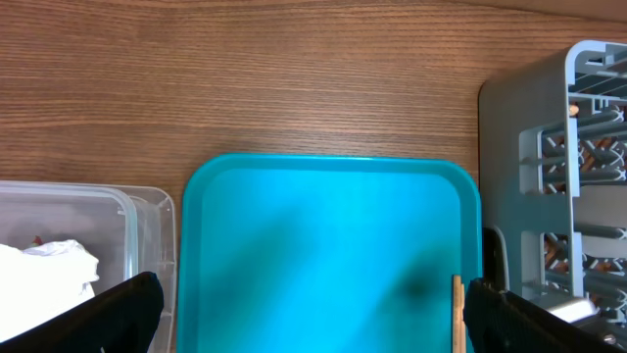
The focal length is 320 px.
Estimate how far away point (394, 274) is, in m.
0.330
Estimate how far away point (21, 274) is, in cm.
22.2
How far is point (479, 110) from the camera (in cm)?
36.2
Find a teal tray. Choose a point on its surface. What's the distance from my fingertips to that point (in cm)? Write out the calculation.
Where the fingertips would meet: pixel (311, 289), depth ≈ 9.5 cm
Teal tray: pixel (329, 241), depth ≈ 32.3 cm
Forward = object depth - fingertip depth = 32.3 - 9.5 = 22.8 cm
Right of the fingertips ≈ 1.6 cm
Down from the fingertips ≈ 3.2 cm
Total distance = √(forward² + right² + down²) = √(22.8² + 1.6² + 3.2²) = 23.1 cm
